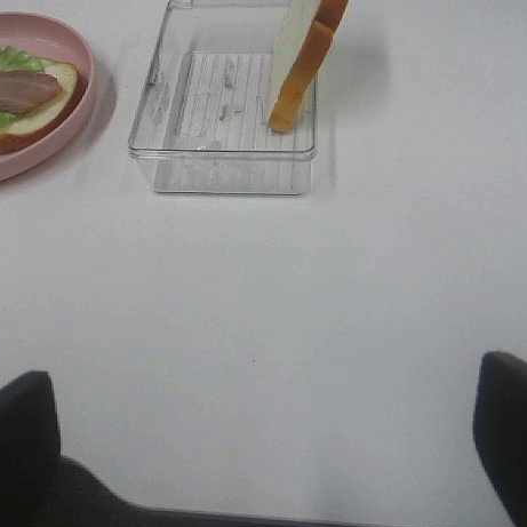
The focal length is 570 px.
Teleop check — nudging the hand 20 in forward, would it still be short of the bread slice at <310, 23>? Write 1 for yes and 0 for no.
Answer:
0
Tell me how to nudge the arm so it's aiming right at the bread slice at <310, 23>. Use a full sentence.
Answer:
To face the bread slice at <310, 23> head-on, the hand should translate 1.7 in to the right and 3.1 in up.
